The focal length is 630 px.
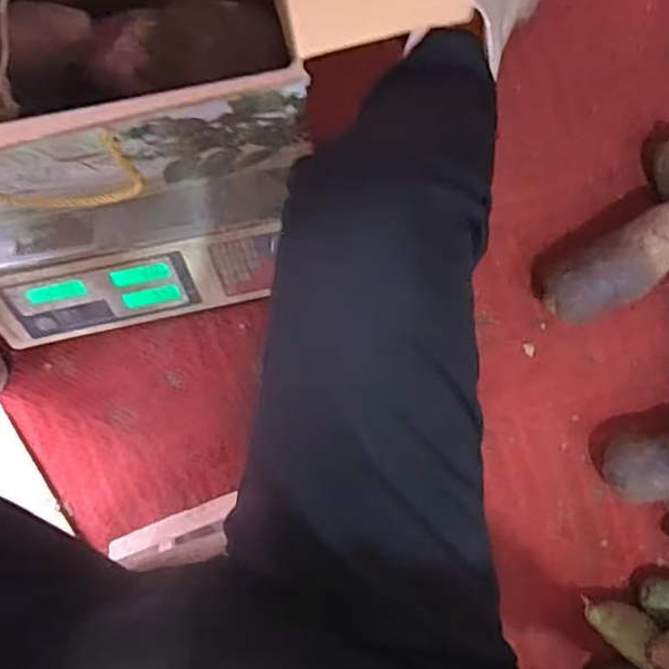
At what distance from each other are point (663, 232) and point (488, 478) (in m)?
0.335

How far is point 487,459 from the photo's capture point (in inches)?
28.82

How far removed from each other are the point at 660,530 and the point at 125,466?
2.069ft

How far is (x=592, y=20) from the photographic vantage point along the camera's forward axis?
2.223ft

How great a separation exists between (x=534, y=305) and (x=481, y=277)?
70mm

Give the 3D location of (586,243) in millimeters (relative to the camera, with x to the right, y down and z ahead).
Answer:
(284, -102, 680)

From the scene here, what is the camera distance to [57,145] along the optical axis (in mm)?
398

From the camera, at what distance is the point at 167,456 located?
0.728 metres

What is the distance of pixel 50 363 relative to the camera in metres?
0.716

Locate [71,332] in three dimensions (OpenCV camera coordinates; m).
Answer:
(-0.272, -0.003, 0.697)

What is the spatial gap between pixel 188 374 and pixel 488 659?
1.446 ft

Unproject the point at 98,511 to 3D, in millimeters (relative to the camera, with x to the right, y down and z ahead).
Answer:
(-255, 196, 732)

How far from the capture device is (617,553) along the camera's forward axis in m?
0.744

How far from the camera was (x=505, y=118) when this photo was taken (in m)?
0.696

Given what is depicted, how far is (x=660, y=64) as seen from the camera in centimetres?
69.5

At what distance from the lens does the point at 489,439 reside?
733 millimetres
